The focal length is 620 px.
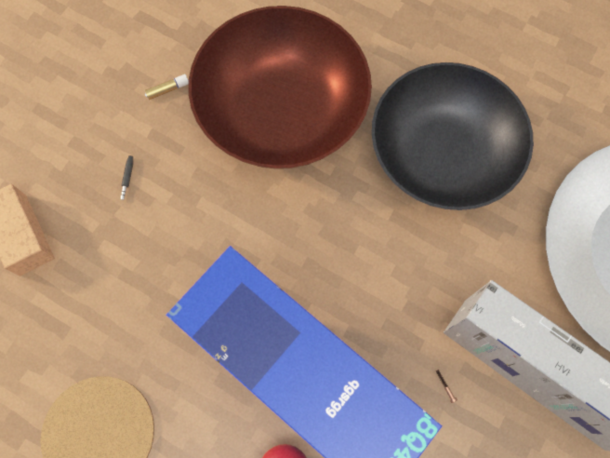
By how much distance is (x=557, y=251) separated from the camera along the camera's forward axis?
0.57m

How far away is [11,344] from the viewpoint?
562 millimetres

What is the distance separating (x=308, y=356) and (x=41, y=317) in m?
0.32

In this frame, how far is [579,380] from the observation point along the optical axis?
464 mm

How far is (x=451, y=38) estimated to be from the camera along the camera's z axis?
0.65m

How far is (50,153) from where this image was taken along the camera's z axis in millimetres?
617

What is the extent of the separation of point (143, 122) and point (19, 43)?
164 millimetres

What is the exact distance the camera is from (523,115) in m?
0.58

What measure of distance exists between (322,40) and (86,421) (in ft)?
1.37

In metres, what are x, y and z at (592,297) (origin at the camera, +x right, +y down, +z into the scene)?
(0.264, 0.063, 0.561)

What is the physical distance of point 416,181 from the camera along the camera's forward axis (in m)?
0.60

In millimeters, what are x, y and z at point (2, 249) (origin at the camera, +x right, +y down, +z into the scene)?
(-267, 18, 555)

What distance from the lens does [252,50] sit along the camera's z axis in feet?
2.07

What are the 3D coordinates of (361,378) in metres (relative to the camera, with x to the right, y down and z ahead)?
(0.033, 0.087, 0.358)

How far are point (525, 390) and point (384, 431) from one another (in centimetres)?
24.2

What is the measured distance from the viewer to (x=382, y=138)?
0.59 meters
